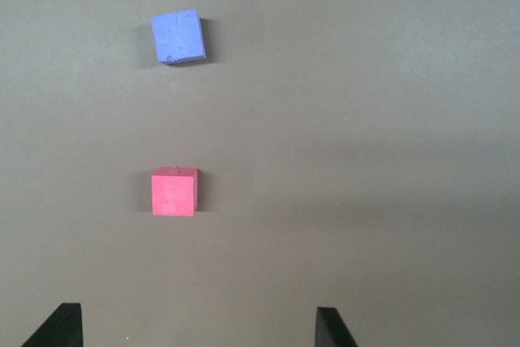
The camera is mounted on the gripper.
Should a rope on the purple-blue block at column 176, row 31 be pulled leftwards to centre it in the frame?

No.

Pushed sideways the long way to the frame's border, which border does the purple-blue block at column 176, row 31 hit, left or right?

Right.

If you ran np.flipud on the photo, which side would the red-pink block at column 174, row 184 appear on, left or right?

Left.

